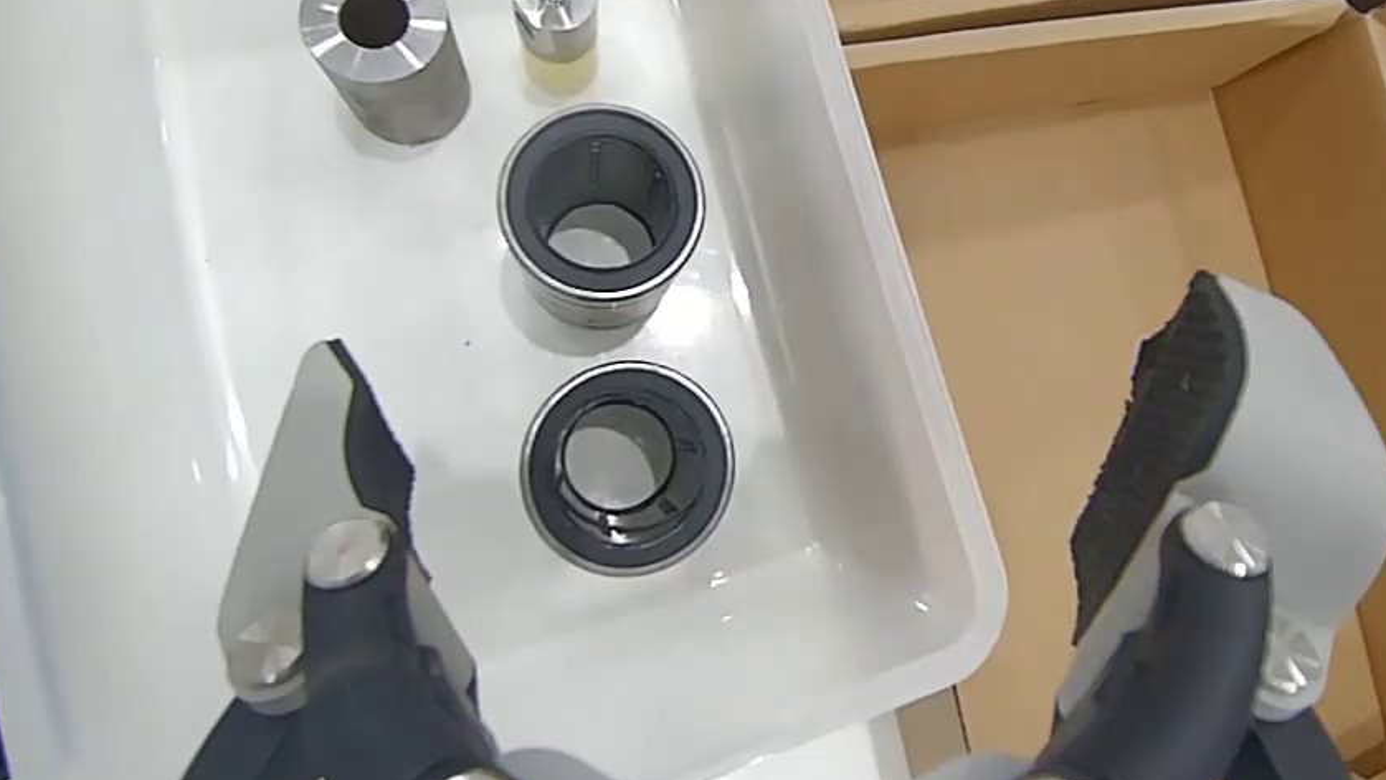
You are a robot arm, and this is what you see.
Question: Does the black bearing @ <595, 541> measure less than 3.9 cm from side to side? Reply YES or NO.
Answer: NO

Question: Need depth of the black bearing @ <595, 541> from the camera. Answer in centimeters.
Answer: roughly 19.2 cm

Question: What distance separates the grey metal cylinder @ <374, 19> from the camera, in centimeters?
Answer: roughly 21.7 cm

